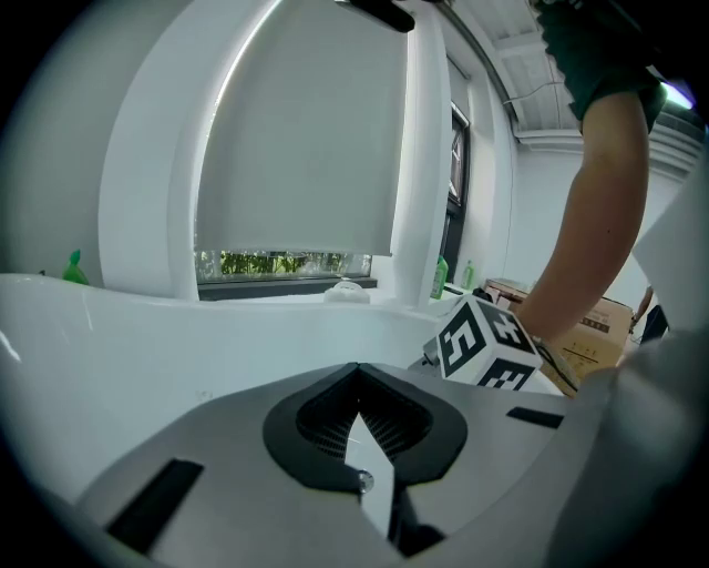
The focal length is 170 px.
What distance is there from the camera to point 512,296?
2.810 ft

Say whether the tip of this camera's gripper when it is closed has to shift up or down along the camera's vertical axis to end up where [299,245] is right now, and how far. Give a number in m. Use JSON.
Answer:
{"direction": "up", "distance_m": 0.186}

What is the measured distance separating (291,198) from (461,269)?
4.223 ft

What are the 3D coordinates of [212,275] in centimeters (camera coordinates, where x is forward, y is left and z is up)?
(53.5, 56.9, 3.9)

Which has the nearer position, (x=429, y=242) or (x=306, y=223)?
(x=306, y=223)

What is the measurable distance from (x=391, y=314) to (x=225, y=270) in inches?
25.40

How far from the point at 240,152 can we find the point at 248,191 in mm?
119

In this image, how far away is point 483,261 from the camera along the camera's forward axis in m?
1.06

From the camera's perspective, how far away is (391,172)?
0.64 meters

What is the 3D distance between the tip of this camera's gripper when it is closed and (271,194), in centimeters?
53.4

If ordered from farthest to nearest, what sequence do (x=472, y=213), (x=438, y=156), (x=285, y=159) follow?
(x=472, y=213)
(x=438, y=156)
(x=285, y=159)

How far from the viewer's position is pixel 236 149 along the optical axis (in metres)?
0.33

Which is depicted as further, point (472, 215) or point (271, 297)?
point (472, 215)

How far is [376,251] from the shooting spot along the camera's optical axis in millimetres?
710

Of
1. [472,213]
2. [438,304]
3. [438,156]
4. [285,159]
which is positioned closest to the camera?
[285,159]

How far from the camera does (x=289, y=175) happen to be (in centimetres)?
44.5

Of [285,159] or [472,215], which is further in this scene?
[472,215]

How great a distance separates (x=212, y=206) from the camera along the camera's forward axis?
35.4 centimetres

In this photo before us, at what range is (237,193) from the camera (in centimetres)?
38.2

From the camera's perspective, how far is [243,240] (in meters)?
0.43

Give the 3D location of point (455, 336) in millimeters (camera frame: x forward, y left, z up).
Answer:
(170, -112, -58)

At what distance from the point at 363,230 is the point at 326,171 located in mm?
261

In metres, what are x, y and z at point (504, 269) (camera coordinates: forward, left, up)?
(1.539, -1.675, 0.190)

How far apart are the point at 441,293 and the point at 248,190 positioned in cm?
93.1

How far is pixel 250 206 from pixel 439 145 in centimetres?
72.6

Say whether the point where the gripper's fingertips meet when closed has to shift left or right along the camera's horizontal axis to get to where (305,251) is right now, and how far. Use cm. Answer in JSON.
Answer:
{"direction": "left", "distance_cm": 18.4}

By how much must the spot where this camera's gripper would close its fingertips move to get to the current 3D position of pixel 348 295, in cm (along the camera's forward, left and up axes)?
(48.6, 4.0, 1.7)
